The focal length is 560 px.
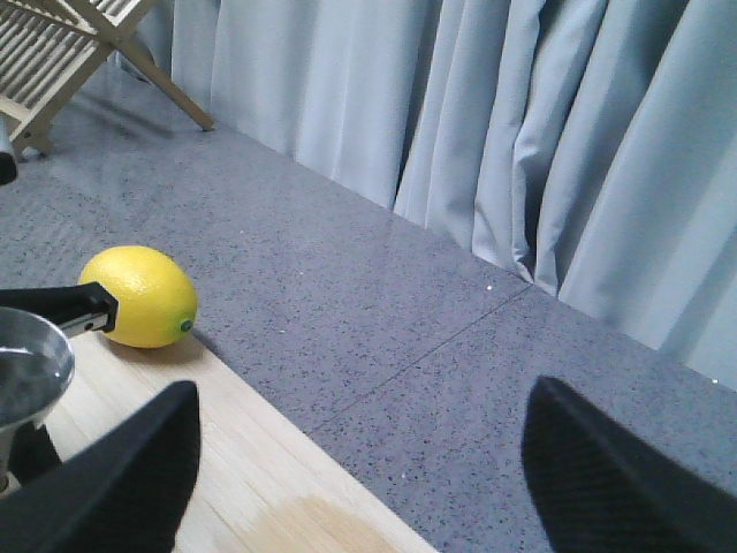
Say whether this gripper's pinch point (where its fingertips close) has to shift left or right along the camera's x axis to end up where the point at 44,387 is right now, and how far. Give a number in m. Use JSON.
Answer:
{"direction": "left", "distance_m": 0.103}

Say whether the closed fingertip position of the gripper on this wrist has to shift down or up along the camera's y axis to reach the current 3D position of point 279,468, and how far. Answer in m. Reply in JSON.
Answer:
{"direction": "down", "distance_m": 0.086}

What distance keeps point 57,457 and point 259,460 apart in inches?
5.36

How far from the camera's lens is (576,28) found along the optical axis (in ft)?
1.598

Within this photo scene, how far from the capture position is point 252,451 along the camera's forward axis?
0.335 m

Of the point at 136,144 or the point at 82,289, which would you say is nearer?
the point at 82,289

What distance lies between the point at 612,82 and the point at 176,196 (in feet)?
1.516

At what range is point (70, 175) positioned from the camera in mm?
642

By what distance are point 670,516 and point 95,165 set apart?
72.5 cm

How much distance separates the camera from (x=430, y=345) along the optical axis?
48.4 cm

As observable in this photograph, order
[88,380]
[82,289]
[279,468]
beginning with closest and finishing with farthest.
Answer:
[82,289]
[279,468]
[88,380]

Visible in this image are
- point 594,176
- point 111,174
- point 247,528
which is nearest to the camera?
point 247,528

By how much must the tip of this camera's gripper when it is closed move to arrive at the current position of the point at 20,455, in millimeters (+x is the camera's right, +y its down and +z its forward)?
(-123, 34, 80)

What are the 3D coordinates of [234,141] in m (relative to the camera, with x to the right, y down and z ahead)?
(-0.202, -0.180, 0.827)

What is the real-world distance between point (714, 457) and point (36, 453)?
0.443m

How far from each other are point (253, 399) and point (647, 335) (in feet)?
1.297

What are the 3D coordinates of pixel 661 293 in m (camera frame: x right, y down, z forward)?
(0.276, 0.027, 0.544)

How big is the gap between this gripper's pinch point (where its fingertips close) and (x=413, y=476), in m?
0.267

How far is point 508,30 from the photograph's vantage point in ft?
1.722

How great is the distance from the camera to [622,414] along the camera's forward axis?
0.451 m

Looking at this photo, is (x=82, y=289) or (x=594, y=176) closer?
(x=82, y=289)

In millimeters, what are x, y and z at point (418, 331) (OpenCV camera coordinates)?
(41, 59, 499)

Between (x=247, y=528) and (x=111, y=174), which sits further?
(x=111, y=174)

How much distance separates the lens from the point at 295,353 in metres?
0.445

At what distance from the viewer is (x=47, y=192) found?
1.964 feet

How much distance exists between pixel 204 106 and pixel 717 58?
70.6 centimetres

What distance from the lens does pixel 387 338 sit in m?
0.483
